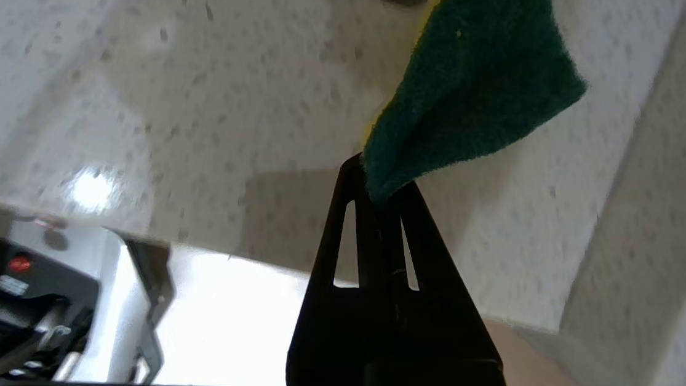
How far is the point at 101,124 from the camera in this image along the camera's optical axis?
4.72 inches

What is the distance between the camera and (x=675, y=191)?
144 mm

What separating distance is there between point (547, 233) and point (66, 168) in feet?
0.580

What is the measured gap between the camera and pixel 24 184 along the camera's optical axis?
118mm

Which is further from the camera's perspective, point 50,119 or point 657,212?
point 657,212

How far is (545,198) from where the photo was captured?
16.1 cm

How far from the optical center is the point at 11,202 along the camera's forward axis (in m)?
0.118

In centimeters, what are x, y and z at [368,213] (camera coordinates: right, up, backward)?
(0.6, -0.5, -10.1)

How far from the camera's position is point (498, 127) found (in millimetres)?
102

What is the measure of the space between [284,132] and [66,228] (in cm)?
7.5

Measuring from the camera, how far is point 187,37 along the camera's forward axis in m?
0.121

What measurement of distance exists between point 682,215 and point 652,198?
1.2cm

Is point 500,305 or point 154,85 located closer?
point 154,85

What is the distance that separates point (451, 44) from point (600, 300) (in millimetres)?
128

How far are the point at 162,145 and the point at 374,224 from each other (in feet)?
0.243

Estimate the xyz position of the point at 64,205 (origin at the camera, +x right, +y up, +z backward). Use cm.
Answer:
(-8.7, -0.4, -12.2)

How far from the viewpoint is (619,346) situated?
0.497ft

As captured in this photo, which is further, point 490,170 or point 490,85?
point 490,170

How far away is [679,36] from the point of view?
153 millimetres

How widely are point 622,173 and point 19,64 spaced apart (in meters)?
0.218

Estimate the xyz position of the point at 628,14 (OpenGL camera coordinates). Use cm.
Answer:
(11.0, 6.9, -15.2)
